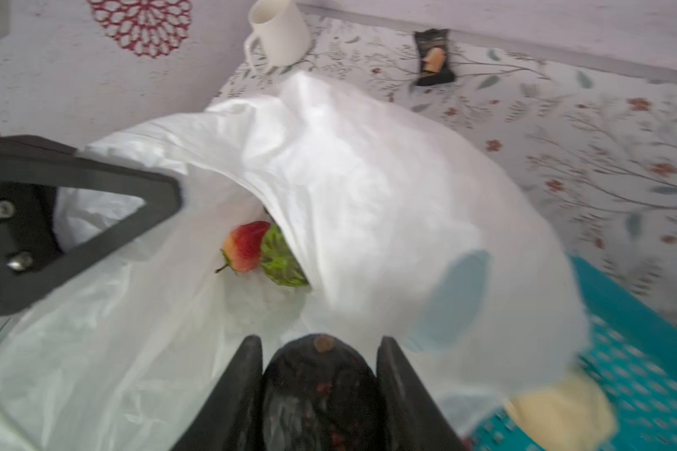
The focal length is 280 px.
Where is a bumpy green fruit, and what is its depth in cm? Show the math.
Location: (282, 262)
Edge pixels: (263, 236), (291, 286)
Span in pixels = √((291 − 263)² + (286 − 236)²) = 57 px
True span ≈ 6.2 cm
Depth = focal length × true span ÷ span in pixels = 280 × 6.2 ÷ 57 = 30.5 cm
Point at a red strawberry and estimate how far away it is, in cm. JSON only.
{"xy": [245, 247], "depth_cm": 35.1}
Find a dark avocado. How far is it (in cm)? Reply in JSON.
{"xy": [319, 401], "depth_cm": 7.2}
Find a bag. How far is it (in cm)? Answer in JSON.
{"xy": [356, 184], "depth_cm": 12.8}
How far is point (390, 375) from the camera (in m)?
0.078
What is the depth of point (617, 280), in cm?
25.8
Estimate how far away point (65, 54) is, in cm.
45.0
